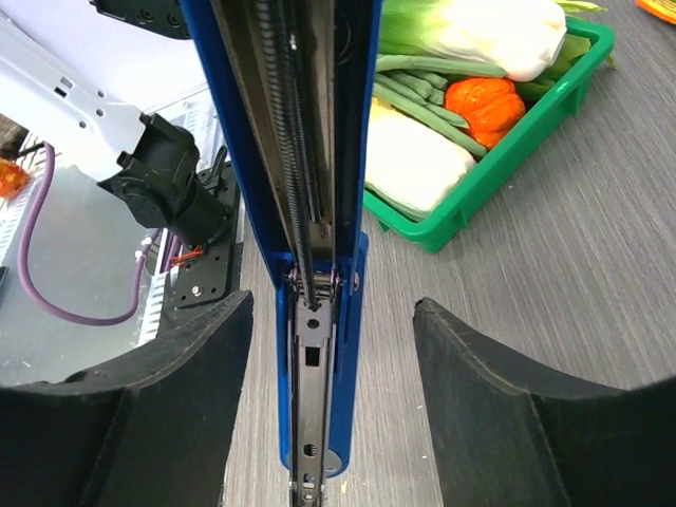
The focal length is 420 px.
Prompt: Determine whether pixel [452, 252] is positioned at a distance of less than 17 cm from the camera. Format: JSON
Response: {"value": false}

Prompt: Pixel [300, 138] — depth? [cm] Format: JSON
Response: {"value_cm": 8.8}

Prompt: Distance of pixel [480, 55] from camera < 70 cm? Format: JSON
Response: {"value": true}

